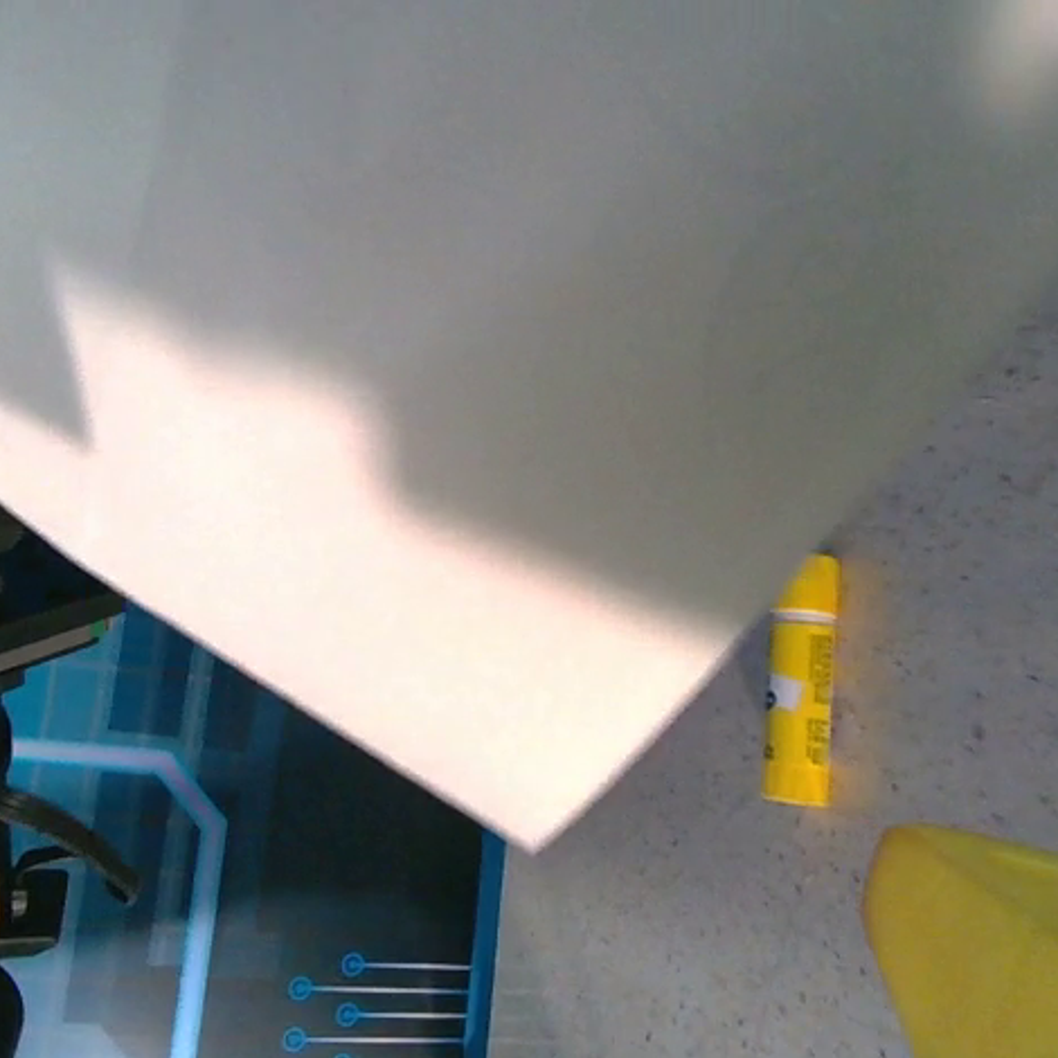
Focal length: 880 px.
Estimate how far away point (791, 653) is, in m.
0.354
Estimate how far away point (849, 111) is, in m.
0.074
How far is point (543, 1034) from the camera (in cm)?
54.6
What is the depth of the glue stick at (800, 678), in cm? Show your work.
Physical size ≈ 2.3 cm
Opposite edges: (771, 677), (832, 680)
Apparent size = √((832 − 771)² + (680 − 677)²) = 61 px
Depth = focal length × physical size / apparent size = 880 × 2.3 / 61 = 33.2 cm
